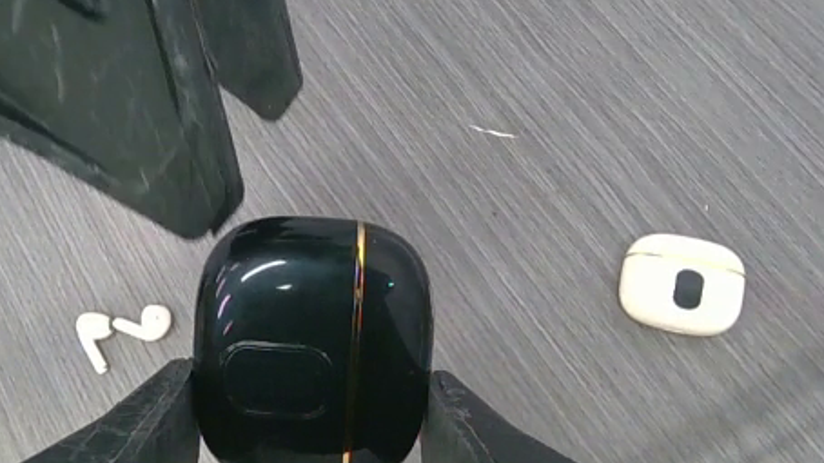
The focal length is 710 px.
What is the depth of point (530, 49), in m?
0.388
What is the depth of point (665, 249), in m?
0.327
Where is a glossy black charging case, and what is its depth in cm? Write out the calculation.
Location: (313, 311)
Edges: (195, 353), (431, 353)
Size in the image = 431 − 195 = 236 px
True size ≈ 4.2 cm
Distance from the camera = focal length × true size / size in the image = 710 × 4.2 / 236 = 12.6 cm
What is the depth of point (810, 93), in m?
0.361
